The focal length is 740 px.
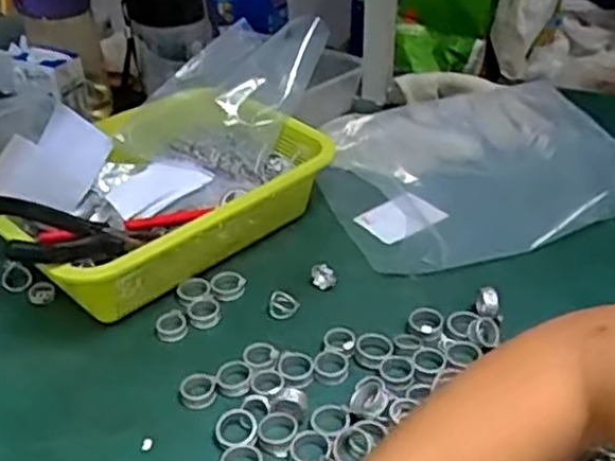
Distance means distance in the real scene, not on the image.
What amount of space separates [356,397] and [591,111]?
49.3cm

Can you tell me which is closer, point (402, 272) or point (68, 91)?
point (402, 272)

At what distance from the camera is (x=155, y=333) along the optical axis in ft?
1.83

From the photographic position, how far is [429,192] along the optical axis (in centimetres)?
70.6

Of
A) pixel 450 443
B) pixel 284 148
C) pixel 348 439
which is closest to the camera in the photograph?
pixel 450 443

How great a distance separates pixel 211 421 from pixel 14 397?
0.14 m

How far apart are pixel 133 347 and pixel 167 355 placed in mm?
26

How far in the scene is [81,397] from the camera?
1.679ft

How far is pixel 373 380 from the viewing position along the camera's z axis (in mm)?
502

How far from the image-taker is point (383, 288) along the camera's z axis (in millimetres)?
604

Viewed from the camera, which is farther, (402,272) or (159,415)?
(402,272)

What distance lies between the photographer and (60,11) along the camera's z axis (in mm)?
773

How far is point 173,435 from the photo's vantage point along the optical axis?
19.12 inches

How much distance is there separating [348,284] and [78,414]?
8.90 inches

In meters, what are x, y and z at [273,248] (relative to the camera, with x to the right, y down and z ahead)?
(-0.029, 0.015, 0.639)

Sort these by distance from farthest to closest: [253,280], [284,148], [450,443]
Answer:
[284,148]
[253,280]
[450,443]

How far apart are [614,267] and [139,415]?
0.40 metres

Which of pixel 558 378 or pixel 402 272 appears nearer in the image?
pixel 558 378

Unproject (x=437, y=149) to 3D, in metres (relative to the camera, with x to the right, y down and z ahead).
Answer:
(0.132, -0.082, 0.746)

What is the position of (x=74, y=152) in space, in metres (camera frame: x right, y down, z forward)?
(-0.204, -0.069, 0.662)

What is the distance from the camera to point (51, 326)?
57.3cm

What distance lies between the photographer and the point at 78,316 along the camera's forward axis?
1.893 feet

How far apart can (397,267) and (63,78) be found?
0.37m
